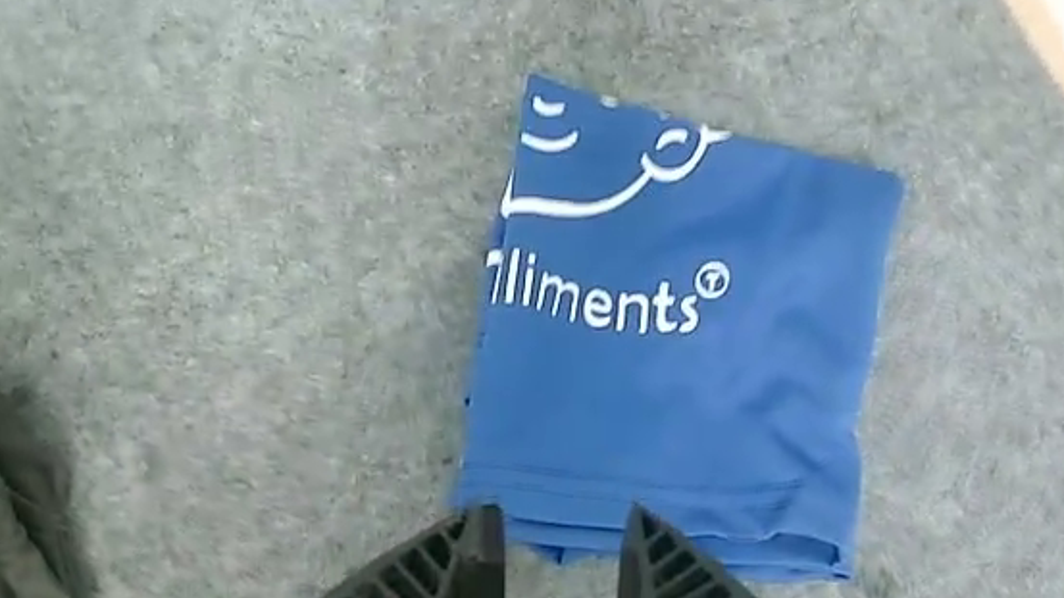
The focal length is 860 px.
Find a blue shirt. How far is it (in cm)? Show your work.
Location: (685, 274)
Edges: (483, 308), (868, 360)
Span in the image = sqrt((868 - 483)^2 + (360 - 308)^2) = 388 px
True span ≈ 13.8 cm
Depth = focal length * true span / span in the image = 860 * 13.8 / 388 = 30.6 cm
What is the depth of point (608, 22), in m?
0.353
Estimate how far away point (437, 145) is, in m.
0.336
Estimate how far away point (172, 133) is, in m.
0.324
